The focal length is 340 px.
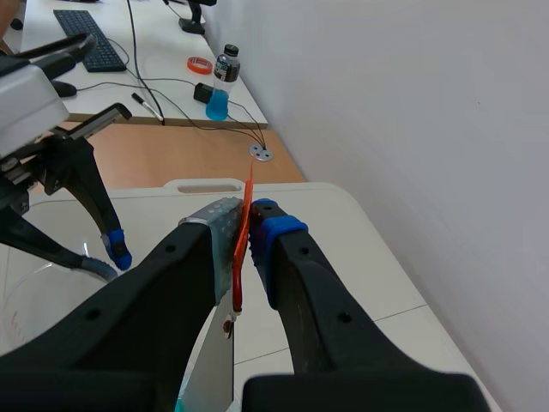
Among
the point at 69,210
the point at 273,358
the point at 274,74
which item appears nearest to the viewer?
the point at 273,358

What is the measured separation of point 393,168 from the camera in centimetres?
72.1

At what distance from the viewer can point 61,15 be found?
1147 mm

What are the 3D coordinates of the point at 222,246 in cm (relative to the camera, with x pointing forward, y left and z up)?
(11.1, 1.9, -1.4)

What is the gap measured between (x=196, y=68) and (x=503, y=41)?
3.229ft

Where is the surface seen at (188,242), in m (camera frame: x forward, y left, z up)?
(0.091, 0.025, -0.010)

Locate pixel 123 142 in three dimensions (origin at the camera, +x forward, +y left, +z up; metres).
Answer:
(0.856, 0.399, 0.159)

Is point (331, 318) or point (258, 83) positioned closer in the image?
point (331, 318)

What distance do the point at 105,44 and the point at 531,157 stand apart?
122.4 cm

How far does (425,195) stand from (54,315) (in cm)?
62.1

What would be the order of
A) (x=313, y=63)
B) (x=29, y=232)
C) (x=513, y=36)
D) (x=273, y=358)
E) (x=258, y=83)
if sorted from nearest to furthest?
1. (x=29, y=232)
2. (x=273, y=358)
3. (x=513, y=36)
4. (x=313, y=63)
5. (x=258, y=83)

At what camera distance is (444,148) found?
0.61 m

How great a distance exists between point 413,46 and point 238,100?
2.130 ft

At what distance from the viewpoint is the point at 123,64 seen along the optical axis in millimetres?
1053

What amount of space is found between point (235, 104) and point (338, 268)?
0.80 metres

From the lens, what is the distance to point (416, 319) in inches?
19.17

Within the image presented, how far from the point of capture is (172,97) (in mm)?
1048

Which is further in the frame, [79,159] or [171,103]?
[171,103]

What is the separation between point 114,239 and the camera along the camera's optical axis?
0.23m

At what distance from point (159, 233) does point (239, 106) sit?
786mm

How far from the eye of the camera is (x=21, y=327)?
12.68 inches

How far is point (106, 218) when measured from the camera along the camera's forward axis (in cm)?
22.8
